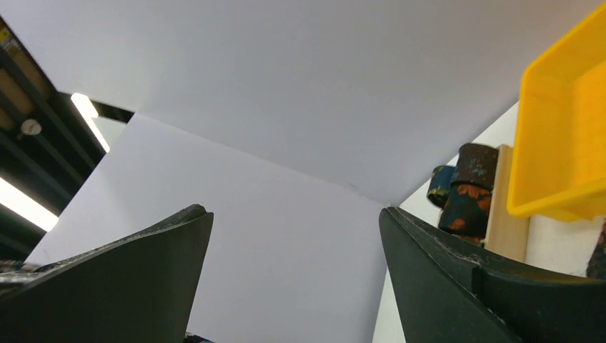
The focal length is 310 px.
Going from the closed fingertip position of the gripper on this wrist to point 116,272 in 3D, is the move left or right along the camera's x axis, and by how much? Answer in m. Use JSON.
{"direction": "left", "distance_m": 0.040}

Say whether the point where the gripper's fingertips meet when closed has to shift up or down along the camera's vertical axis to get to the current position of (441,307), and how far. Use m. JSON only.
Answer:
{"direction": "down", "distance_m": 0.019}

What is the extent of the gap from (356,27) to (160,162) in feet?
2.384

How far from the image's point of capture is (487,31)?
0.487 meters

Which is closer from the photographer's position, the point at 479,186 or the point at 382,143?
the point at 479,186

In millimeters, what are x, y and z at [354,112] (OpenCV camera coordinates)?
(127, -138, 733)

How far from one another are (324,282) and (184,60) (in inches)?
27.76

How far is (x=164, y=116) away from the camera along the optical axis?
3.288ft

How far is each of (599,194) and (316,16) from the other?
477mm

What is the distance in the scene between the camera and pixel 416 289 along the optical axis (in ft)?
0.338

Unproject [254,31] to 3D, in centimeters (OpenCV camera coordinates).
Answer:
(-9.5, -28.3, 62.9)

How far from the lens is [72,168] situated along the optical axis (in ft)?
6.964

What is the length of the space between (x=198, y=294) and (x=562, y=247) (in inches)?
30.92

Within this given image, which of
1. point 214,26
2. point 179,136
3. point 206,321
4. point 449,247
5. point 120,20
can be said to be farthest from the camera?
point 179,136

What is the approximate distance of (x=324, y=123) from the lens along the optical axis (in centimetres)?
80.0

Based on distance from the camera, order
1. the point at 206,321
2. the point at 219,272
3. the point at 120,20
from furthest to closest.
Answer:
1. the point at 219,272
2. the point at 206,321
3. the point at 120,20

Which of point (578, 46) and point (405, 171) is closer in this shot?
point (578, 46)

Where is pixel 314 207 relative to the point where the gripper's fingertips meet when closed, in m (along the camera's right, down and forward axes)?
(0.046, 0.098, 0.845)

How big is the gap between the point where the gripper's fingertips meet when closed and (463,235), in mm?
366

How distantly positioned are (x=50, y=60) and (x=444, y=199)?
1169 mm

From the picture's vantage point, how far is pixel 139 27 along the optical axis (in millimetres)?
717

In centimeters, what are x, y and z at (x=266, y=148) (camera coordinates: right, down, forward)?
(-11.0, -7.2, 98.6)

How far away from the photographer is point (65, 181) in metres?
2.102

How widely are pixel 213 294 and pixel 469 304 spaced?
2.836 ft

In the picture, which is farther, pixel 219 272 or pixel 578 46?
pixel 219 272

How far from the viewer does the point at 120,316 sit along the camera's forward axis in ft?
0.242

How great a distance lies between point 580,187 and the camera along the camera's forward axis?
294mm
